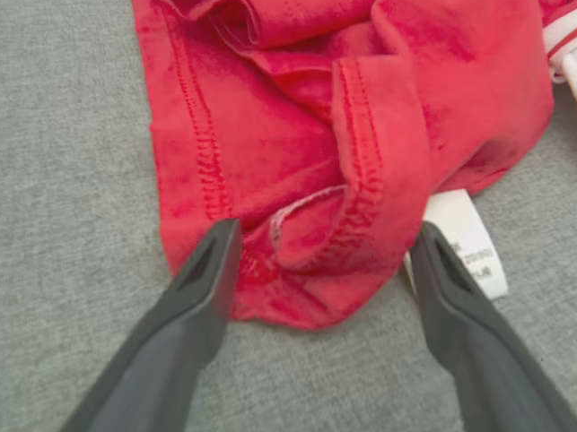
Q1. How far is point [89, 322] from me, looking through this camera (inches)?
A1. 3.8 inches

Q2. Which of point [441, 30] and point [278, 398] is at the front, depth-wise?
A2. Point [278, 398]

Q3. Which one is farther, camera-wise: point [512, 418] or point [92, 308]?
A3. Point [92, 308]

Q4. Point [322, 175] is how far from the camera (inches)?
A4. 4.7 inches

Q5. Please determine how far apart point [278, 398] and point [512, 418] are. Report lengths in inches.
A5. 1.9 inches

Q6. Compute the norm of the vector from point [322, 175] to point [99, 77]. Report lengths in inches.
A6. 3.4 inches

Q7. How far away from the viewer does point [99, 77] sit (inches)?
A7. 5.9 inches

